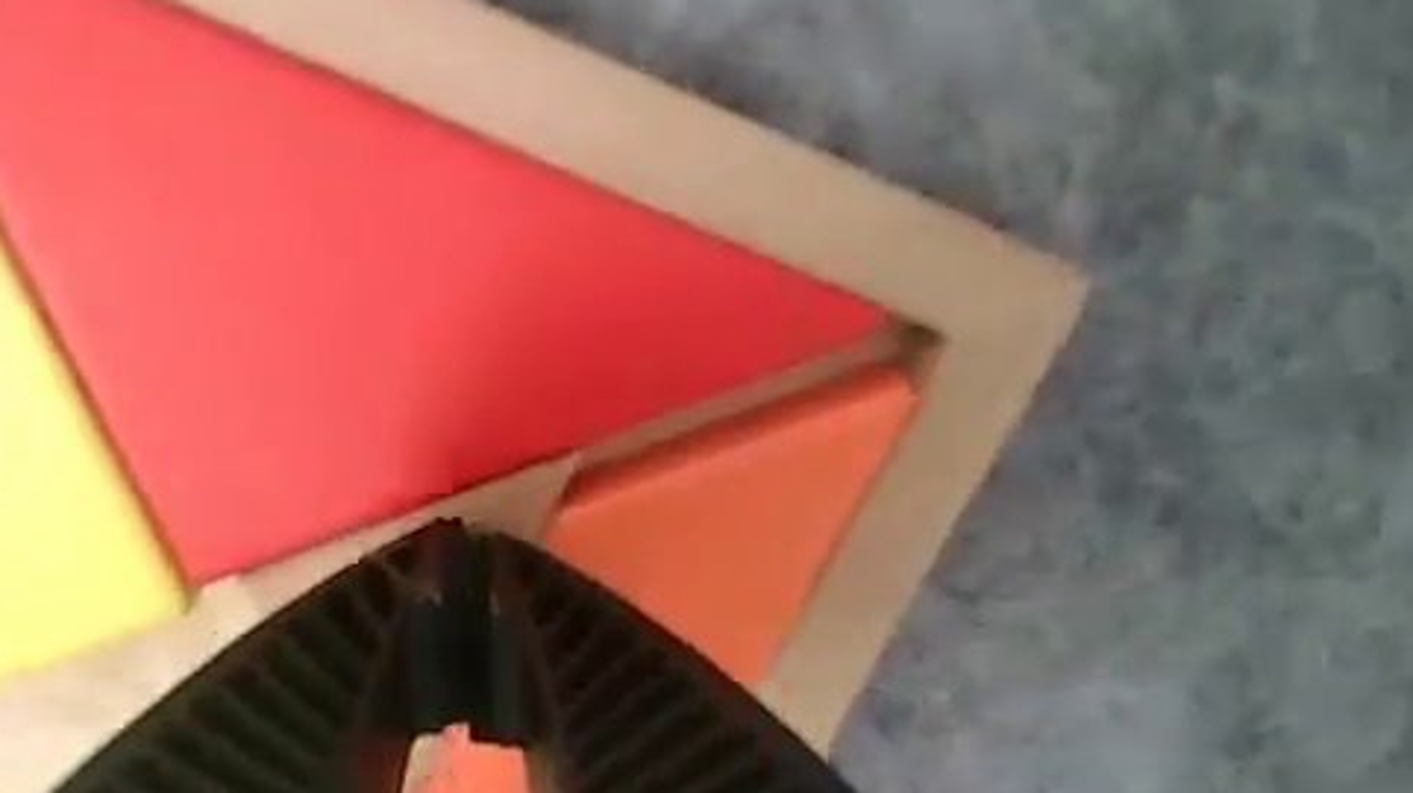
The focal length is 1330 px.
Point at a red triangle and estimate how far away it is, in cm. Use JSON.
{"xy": [333, 309], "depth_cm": 11.8}
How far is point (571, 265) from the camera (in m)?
0.117
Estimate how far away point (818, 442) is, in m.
0.121
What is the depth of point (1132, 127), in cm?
12.3
